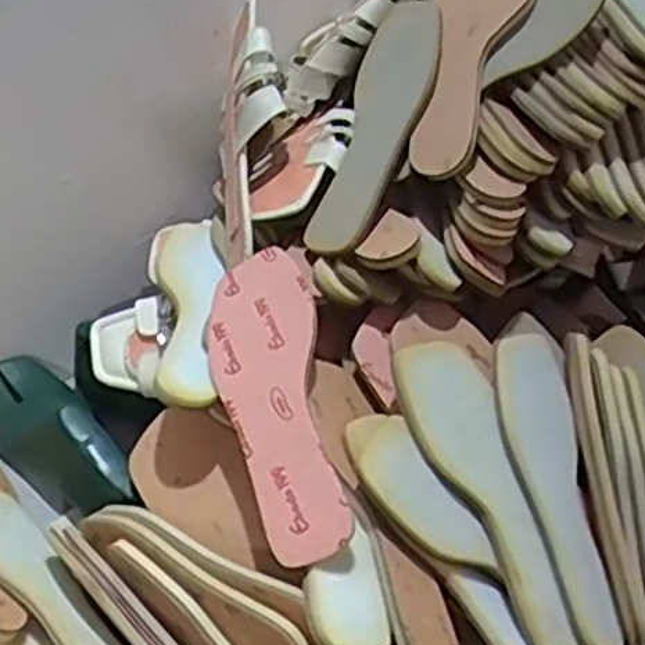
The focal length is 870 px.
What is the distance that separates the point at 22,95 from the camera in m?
0.683

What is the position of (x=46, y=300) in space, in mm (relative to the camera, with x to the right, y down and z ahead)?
(-255, -21, 806)

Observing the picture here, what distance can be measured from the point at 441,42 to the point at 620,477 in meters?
0.363

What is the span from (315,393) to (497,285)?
0.167 metres

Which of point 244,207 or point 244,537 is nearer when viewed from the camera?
point 244,537

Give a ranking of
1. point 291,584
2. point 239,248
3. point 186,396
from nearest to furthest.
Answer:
point 291,584, point 186,396, point 239,248

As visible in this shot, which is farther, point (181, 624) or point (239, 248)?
point (239, 248)

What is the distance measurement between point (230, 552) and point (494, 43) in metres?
0.434

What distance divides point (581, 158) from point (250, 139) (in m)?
0.265

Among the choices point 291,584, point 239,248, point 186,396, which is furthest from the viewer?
point 239,248

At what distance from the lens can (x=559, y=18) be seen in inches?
26.26

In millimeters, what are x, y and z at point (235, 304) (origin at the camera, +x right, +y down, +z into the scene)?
(-65, -14, 650)

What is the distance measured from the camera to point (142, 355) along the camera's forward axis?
748mm

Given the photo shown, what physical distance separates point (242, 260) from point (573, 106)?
0.282m

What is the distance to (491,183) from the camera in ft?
2.188

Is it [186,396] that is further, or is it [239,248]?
[239,248]

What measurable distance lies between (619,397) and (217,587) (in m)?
0.322

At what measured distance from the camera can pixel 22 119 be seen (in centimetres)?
69.7

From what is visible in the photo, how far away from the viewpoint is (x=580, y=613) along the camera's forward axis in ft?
1.972

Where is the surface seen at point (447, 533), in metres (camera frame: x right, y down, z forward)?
(0.088, 0.148, 0.611)

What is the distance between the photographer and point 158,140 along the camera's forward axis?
0.792m

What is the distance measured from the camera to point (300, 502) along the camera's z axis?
0.567 metres

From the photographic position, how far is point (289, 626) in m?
0.542
